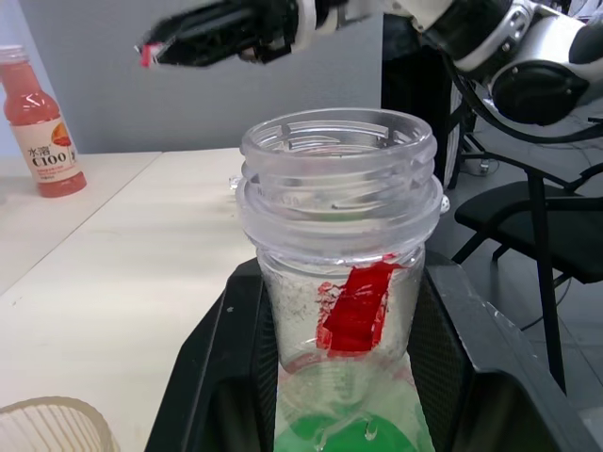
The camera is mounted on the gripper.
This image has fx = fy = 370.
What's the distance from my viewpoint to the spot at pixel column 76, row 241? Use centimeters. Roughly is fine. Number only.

42

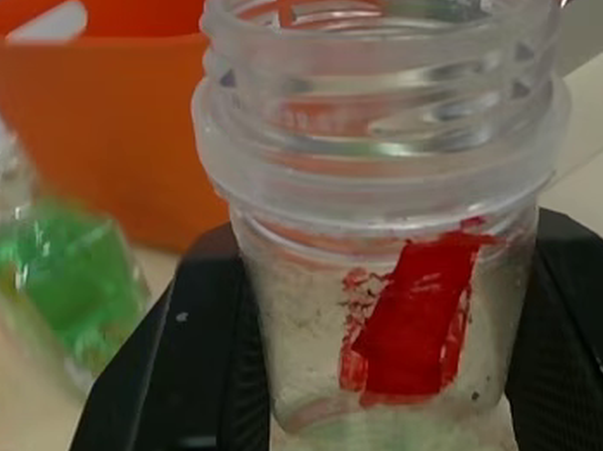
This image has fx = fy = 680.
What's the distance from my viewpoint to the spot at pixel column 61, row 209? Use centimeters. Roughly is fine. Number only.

32

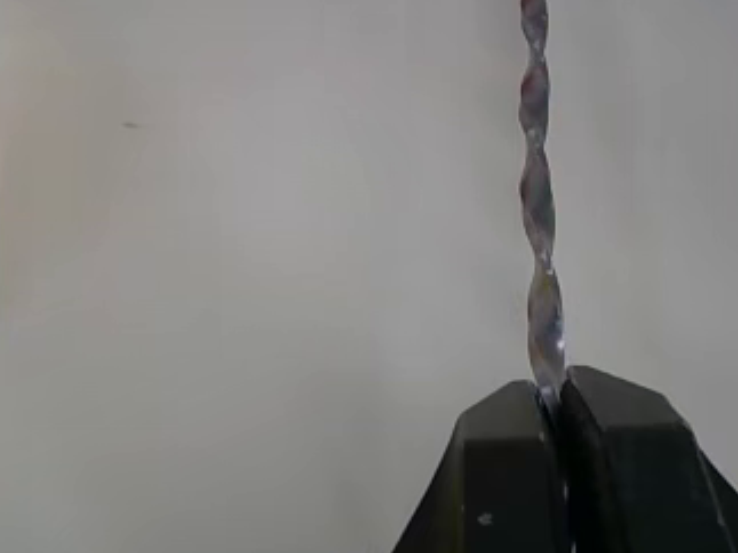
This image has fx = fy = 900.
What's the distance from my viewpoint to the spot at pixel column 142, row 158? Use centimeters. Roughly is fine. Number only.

18

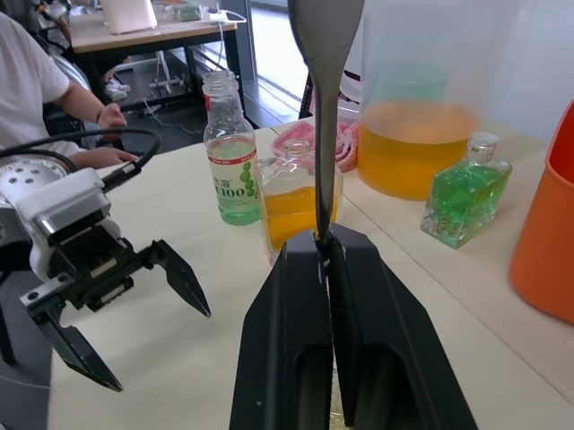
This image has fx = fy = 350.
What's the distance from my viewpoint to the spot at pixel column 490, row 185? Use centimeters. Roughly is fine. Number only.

41

